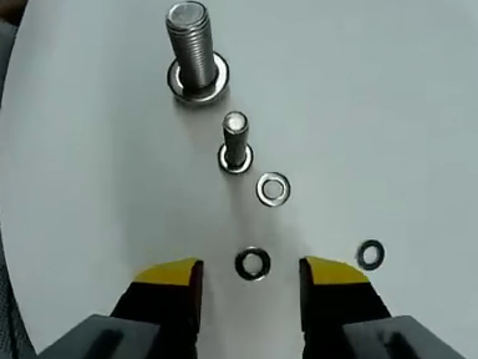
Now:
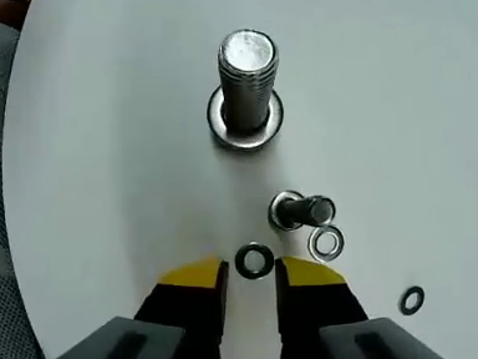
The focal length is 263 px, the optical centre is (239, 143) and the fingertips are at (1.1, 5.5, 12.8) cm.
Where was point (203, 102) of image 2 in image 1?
[165, 70]
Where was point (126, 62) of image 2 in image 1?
[113, 54]
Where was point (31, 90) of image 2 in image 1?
[27, 76]
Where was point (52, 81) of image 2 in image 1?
[46, 67]
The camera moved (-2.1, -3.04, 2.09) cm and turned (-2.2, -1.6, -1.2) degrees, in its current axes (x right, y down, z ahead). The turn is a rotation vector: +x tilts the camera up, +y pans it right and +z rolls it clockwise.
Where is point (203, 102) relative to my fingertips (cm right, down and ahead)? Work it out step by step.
Match in image 1: (165, 70)
Lens distortion: too large to triangulate
Depth: about 14.3 cm
Right of the camera = (x - centre x) * depth / focal length = (203 - 239) * 14.3 / 263 = -2.0 cm
Down from the camera = (y - centre y) * depth / focal length = (102 - 143) * 14.3 / 263 = -2.2 cm
From the fingertips = (right, down, depth) - fingertips = (-2.0, -2.2, 14.3) - (1.1, 5.5, 12.8) = (-3.1, -7.7, 1.5) cm
Between the fingers? no
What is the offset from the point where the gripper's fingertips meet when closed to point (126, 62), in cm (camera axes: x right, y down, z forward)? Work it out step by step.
Match in image 1: (113, 54)
Lens distortion: too large to triangulate
Depth: about 15.2 cm
Right of the camera: about -7.3 cm
Down from the camera: about -5.2 cm
From the fingertips = (right, down, depth) - fingertips = (-7.3, -5.2, 15.2) - (1.1, 5.5, 12.8) = (-8.4, -10.7, 2.4) cm
Between the fingers? no
